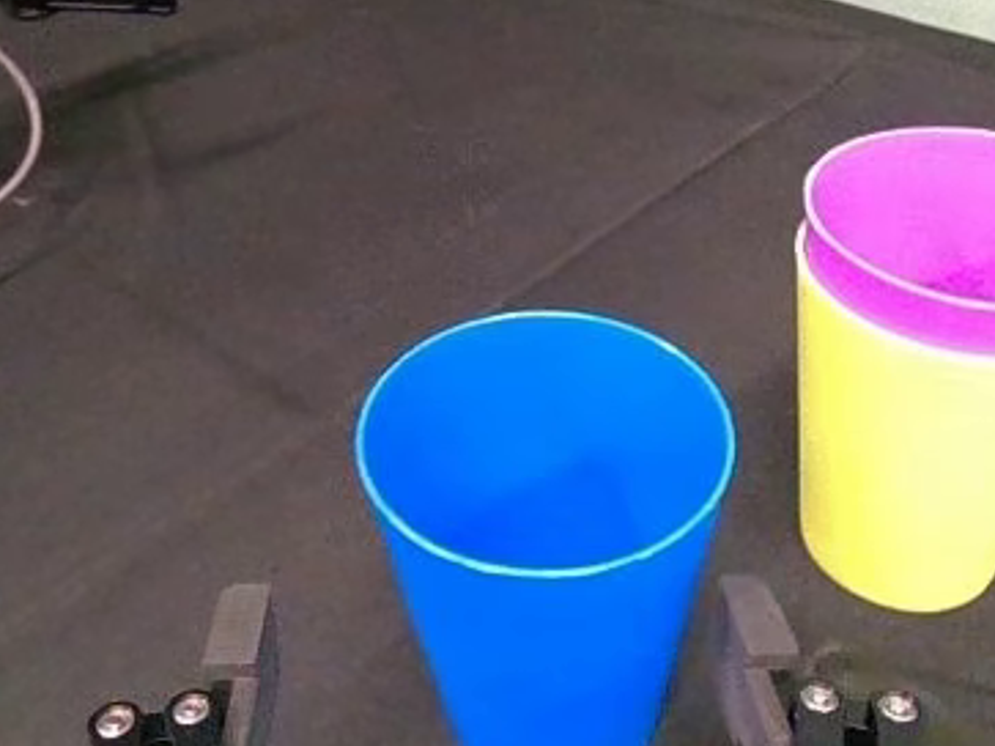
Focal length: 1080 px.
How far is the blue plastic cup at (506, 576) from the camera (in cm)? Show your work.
Physical size ~ 8.7 cm
Opposite edges: (459, 737), (583, 316)
Apparent size = sqrt((583 - 459)**2 + (737 - 316)**2) = 439 px
Distance from the camera = focal length * physical size / apparent size = 1080 * 8.7 / 439 = 21.4 cm
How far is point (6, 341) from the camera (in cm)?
35.3
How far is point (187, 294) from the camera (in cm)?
36.6
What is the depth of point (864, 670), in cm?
23.0
